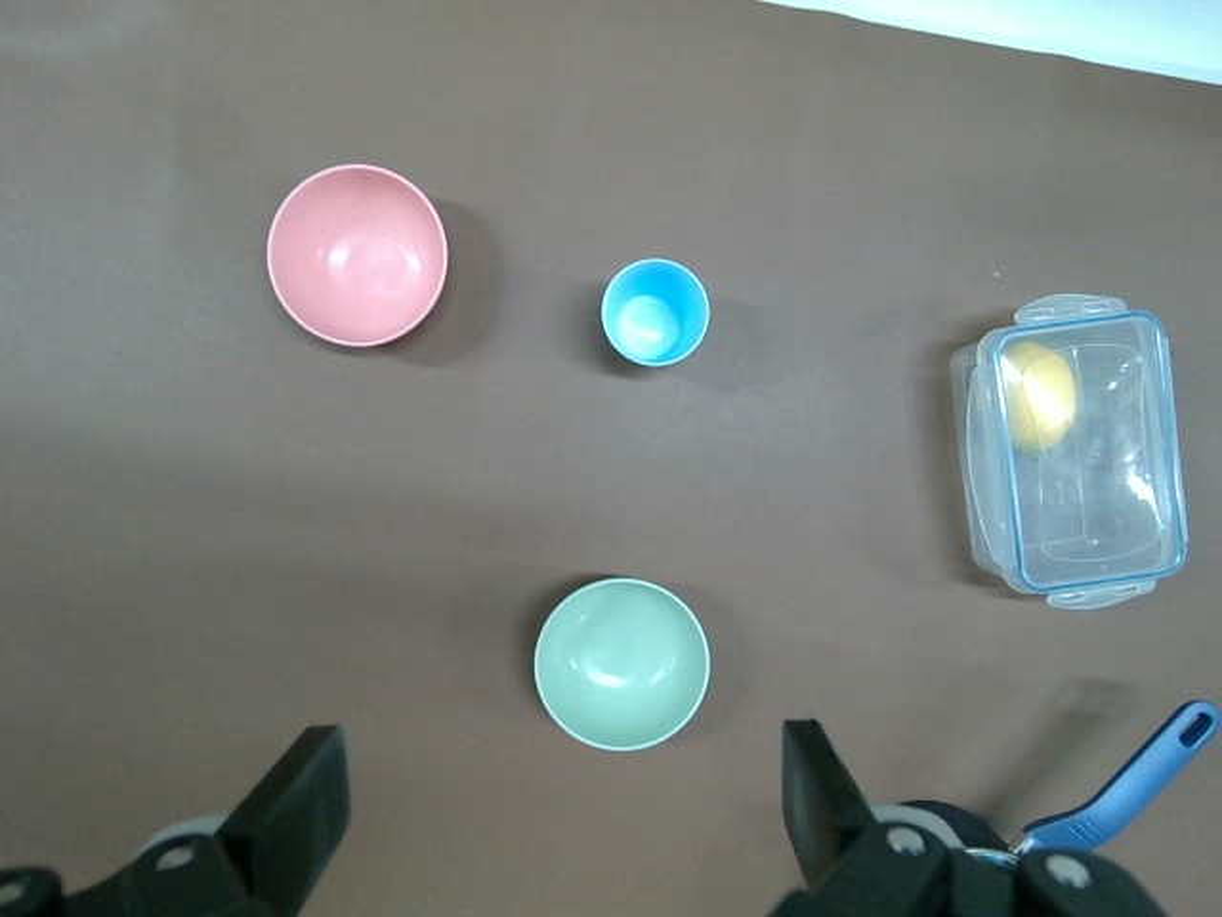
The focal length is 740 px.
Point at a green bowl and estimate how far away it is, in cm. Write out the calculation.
Location: (621, 650)
Edges: (535, 664), (709, 664)
Span in the image = 709 - 535 = 174 px
Real span ~ 13.8 cm
Depth = focal length * real span / span in the image = 740 * 13.8 / 174 = 58.7 cm
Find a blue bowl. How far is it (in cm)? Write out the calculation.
Location: (655, 304)
Edges: (655, 258), (655, 365)
Span in the image = 365 - 258 = 107 px
Real span ~ 8.8 cm
Depth = focal length * real span / span in the image = 740 * 8.8 / 107 = 60.9 cm
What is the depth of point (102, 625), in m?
0.61
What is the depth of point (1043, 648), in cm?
62.4
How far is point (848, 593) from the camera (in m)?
0.62
